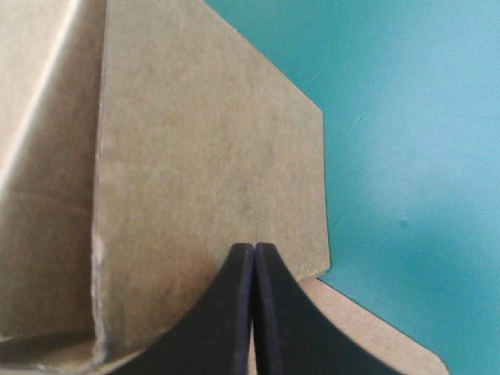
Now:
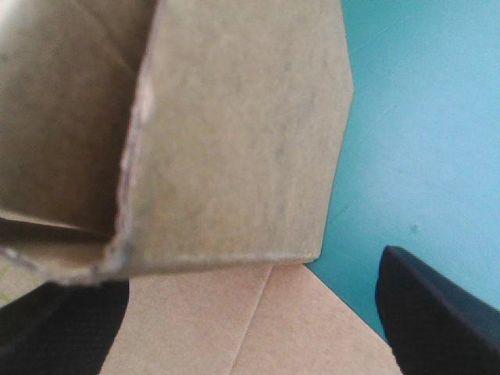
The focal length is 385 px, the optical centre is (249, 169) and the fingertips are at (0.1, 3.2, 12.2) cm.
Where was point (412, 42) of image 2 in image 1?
[365, 58]
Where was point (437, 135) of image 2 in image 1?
[405, 135]
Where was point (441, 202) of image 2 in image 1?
[424, 193]
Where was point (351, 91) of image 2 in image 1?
[319, 115]
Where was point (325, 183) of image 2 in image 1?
[313, 204]
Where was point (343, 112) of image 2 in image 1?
[315, 137]
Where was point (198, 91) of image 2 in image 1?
[141, 219]
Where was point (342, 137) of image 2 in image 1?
[322, 156]
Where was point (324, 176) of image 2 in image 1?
[310, 200]
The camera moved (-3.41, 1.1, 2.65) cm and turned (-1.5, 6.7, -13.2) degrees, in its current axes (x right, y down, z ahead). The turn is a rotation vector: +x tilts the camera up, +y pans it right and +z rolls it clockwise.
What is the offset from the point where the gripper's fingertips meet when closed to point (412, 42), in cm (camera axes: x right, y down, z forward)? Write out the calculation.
Same point in image 1: (365, 58)
Lens distortion: small
With the camera's turn undone = (365, 58) rotated by (1.5, -6.7, 13.2) degrees = (341, 74)
Shift in x = 341 - 412 = -71 px
Pixels from centre = 341 - 249 = 92 px
Depth = (focal length * move right - pixels from centre * move ahead) / shift = (385 * (-3.41) - 92 * 2.65) / (-71) = (-1312.85 - 243.8) / (-71) = -1556.65 / (-71) = 21.9 cm
Right of the camera: about 9.1 cm
Down from the camera: about -7.1 cm
Offset = (right, down, depth) - fingertips = (9.1, -7.1, 21.9) - (0.1, 3.2, 12.2) = (9.0, -10.3, 9.7) cm
Would closing now pinch that exact spot? no
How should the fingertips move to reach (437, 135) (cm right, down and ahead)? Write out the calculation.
Same point in image 1: (405, 135)
Lens distortion: small
With the camera's turn undone = (405, 135) rotated by (1.5, -6.7, 13.2) degrees = (360, 157)
Shift in x = 360 - 437 = -77 px
Pixels from centre = 360 - 249 = 111 px
Depth = (focal length * move right - pixels from centre * move ahead) / shift = (385 * (-3.41) - 111 * 2.65) / (-77) = (-1312.85 - 294.15) / (-77) = -1607 / (-77) = 20.9 cm
Right of the camera: about 10.0 cm
Down from the camera: about -1.8 cm
Offset = (right, down, depth) - fingertips = (10.0, -1.8, 20.9) - (0.1, 3.2, 12.2) = (9.9, -5.0, 8.7) cm
Would closing now pinch that exact spot? no
